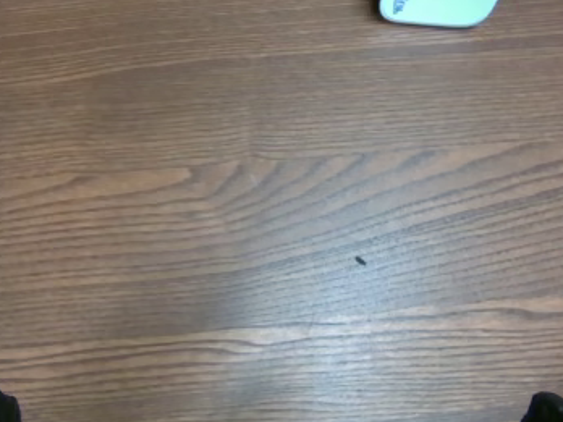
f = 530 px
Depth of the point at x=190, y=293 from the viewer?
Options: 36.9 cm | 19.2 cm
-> 36.9 cm
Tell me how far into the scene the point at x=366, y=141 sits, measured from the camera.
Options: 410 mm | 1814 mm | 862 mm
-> 410 mm
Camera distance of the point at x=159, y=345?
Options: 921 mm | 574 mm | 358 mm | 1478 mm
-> 358 mm
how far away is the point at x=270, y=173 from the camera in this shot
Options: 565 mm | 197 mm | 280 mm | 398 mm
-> 398 mm
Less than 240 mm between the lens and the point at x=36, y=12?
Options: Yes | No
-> No
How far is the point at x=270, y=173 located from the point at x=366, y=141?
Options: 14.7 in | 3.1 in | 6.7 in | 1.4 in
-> 3.1 in
